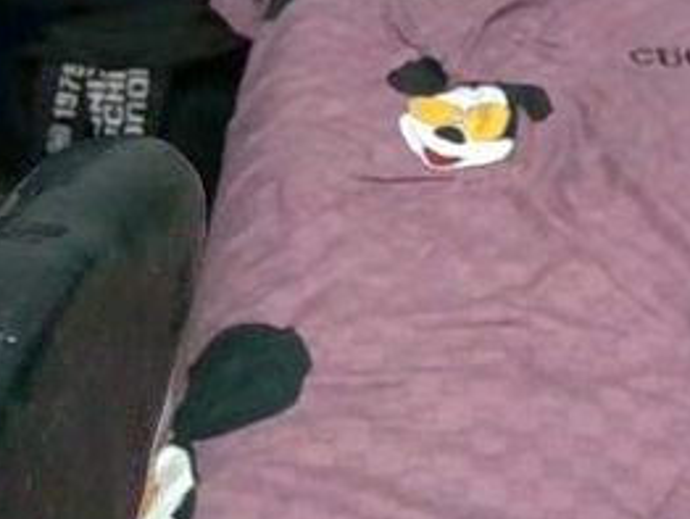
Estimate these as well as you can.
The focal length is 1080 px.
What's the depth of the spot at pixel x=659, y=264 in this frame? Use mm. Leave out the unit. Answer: 663
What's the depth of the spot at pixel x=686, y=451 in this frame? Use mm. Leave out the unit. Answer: 548
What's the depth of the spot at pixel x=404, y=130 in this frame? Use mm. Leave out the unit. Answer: 806
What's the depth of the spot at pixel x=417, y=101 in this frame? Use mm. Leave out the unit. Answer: 835
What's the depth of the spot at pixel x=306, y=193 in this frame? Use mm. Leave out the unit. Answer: 750
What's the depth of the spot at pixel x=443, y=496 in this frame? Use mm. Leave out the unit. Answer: 530
